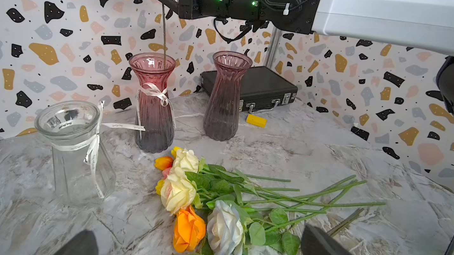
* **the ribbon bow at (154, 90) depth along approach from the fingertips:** 0.36 m
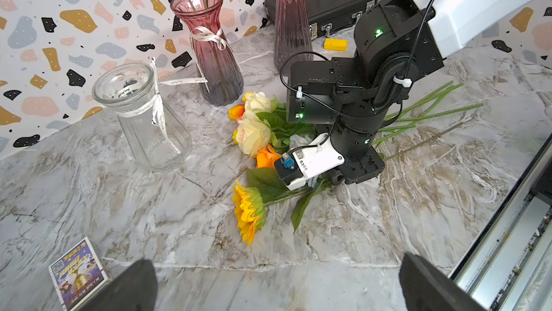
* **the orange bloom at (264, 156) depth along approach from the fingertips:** 0.31 m
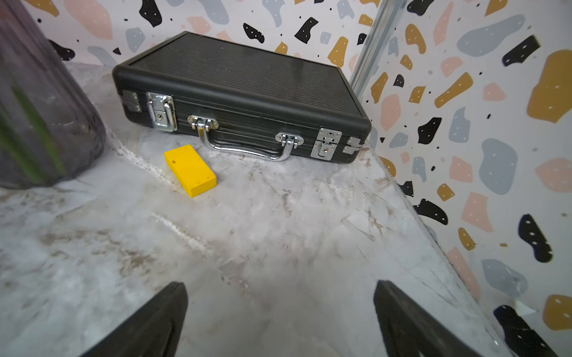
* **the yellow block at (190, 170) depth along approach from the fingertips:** 0.13 m
